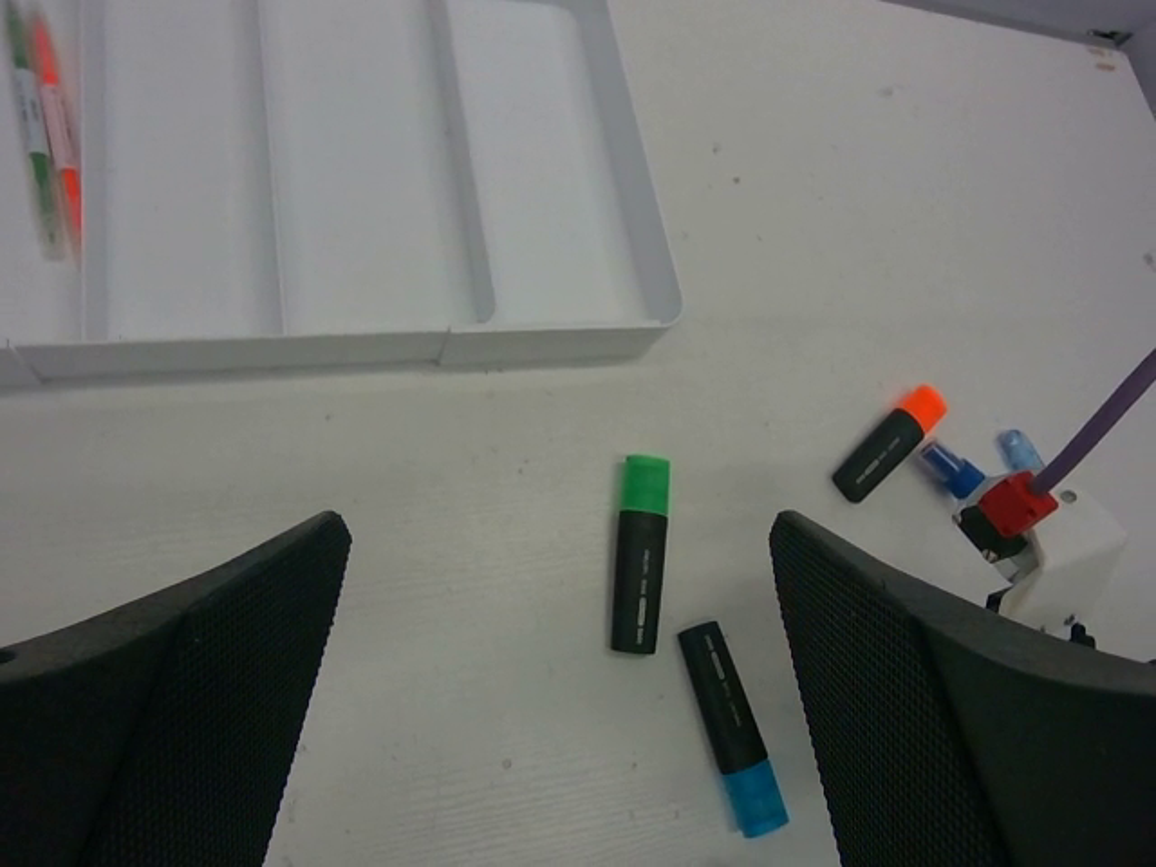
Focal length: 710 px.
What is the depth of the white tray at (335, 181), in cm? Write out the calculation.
Physical span ~ 29.8 cm
Opposite edges: (85, 190), (646, 167)
Span in pixels = sqrt((646 - 85)**2 + (190 - 167)**2) = 561 px
Depth = focal length * physical span / span in pixels = 710 * 29.8 / 561 = 37.7 cm
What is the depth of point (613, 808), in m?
0.34
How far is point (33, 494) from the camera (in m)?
0.30
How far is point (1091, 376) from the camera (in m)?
0.56
